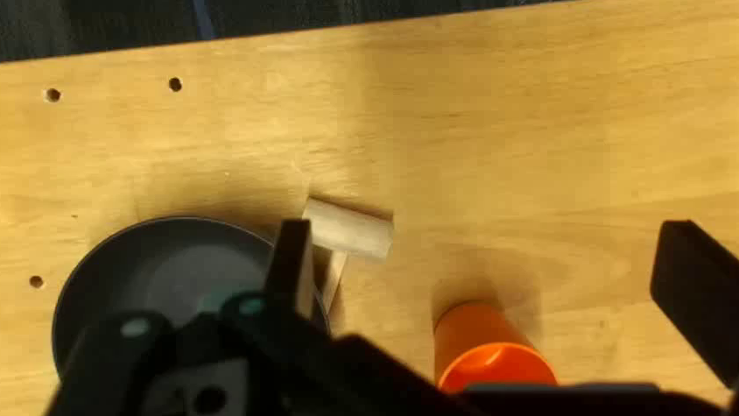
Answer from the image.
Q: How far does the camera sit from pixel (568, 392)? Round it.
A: Estimated at 10 cm.
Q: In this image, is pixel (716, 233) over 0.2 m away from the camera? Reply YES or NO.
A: YES
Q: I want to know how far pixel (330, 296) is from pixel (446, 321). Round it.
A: Close to 8 cm.
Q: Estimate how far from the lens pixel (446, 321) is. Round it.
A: Estimated at 46 cm.
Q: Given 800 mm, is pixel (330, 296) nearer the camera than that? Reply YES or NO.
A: YES
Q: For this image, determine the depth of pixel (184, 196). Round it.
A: Roughly 45 cm from the viewpoint.
